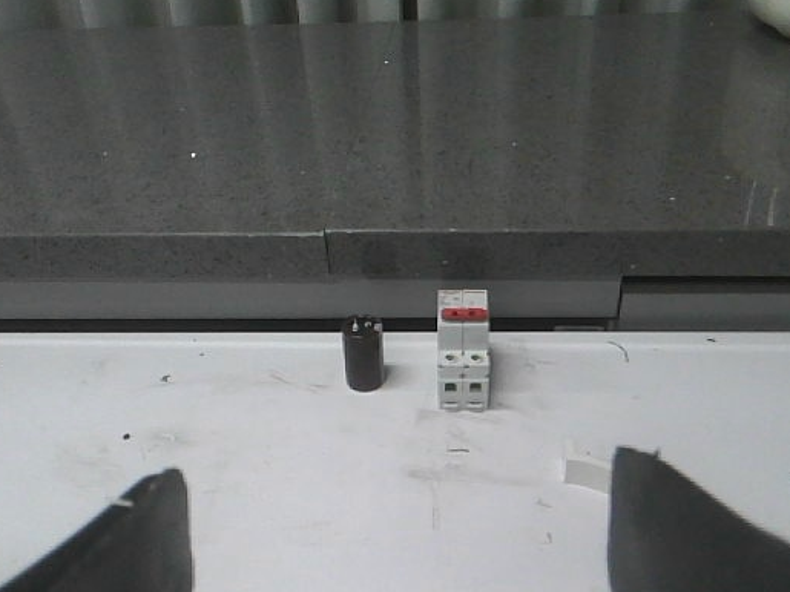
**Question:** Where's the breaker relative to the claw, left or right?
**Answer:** right

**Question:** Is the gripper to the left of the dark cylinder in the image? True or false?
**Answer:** False.

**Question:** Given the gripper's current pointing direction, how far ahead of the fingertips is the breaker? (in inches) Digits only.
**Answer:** 15.3

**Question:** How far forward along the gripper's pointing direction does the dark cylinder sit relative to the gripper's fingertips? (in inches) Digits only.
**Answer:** 15.9

